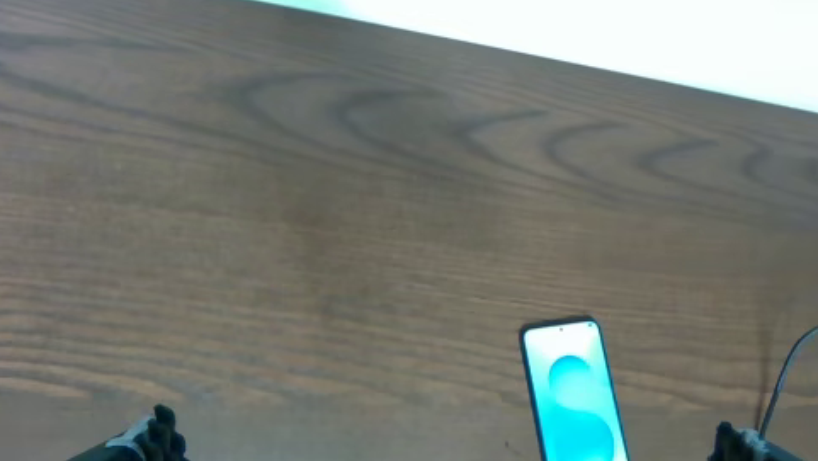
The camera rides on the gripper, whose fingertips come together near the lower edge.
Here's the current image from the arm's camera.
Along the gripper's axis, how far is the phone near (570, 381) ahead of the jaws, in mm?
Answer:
309 millimeters.
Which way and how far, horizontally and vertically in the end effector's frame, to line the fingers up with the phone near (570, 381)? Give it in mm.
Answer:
Right by 101 millimeters, then down by 225 millimeters.
